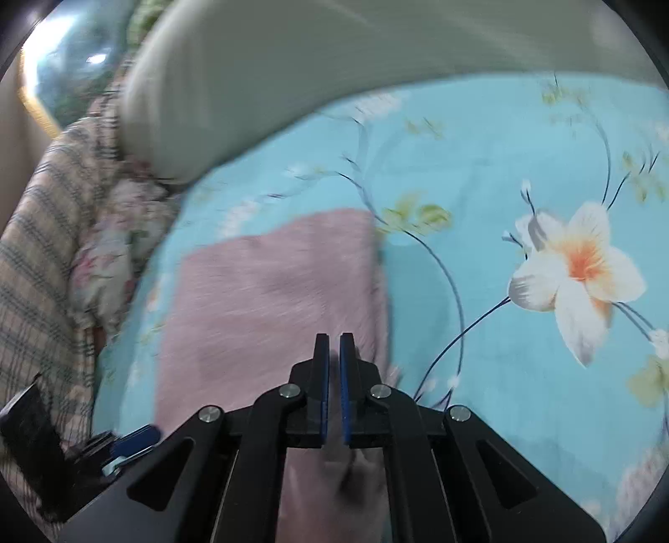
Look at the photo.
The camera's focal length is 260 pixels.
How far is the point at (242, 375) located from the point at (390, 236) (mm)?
143 mm

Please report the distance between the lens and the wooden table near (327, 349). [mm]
Not in frame

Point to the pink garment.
(267, 292)

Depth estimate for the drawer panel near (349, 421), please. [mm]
Not visible

